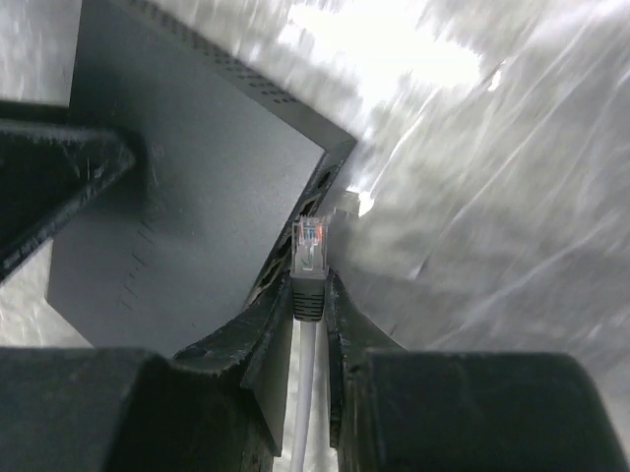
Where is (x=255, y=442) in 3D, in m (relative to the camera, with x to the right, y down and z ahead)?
(-0.013, 0.039, 0.072)

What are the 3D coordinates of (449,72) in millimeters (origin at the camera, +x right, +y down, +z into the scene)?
(36, -46, 110)

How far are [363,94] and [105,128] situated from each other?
0.095 metres

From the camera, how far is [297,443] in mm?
179

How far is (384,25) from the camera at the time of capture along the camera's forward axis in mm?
113

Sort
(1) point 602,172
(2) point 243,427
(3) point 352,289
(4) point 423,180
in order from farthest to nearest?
(3) point 352,289, (4) point 423,180, (1) point 602,172, (2) point 243,427

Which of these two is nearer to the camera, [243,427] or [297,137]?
[243,427]

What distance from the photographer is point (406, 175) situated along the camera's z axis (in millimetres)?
125

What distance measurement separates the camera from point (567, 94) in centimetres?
10.0

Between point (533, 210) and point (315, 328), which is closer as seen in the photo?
point (533, 210)

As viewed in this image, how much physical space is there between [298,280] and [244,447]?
0.226 ft

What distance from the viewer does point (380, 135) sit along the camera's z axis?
124 millimetres

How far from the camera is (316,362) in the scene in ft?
0.561

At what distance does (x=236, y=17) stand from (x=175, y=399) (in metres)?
0.130

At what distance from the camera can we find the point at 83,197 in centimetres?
12.7

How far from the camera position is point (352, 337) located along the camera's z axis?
8.5 centimetres

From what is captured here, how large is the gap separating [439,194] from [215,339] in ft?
0.262
